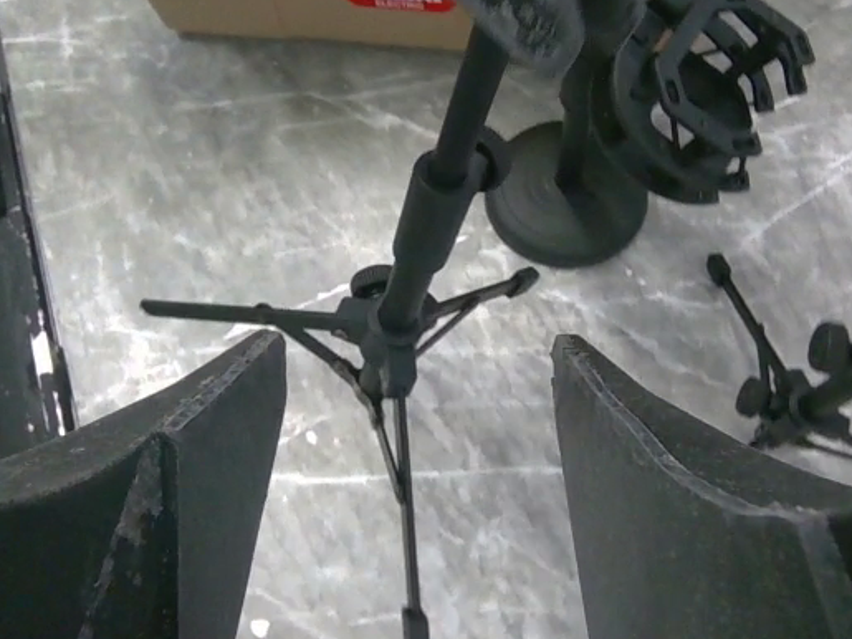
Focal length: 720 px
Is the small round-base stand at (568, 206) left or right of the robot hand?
right
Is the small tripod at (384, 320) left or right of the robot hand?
left
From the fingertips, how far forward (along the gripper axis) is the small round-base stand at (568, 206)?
25.3 cm
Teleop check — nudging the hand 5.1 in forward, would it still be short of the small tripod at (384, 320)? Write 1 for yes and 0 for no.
0
